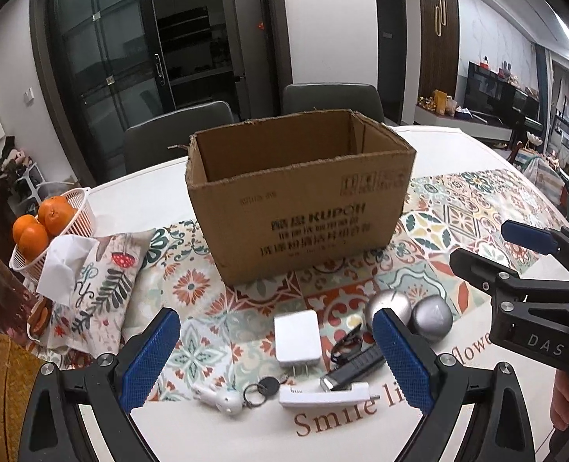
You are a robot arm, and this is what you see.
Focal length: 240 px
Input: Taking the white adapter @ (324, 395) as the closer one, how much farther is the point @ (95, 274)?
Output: roughly 0.083 m
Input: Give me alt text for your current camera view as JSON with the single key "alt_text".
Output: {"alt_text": "A cardboard box and assorted small items on a floral cloth covering a white table"}
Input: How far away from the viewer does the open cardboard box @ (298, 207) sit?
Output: roughly 0.225 m
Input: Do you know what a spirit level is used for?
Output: A spirit level is used to check whether a surface is perfectly horizontal or vertical.
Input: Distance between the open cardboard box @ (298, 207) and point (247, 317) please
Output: roughly 0.136 m
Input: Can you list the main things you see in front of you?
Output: I see a brown cardboard box, several small white and dark items, a floral cloth, a floral pouch, a basket of orange fruit and some chairs around a white table.
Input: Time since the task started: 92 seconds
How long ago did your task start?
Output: My task started 92 seconds ago.
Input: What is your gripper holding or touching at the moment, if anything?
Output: Nothing that I can see.
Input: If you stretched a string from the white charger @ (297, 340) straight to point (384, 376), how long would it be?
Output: roughly 0.100 m
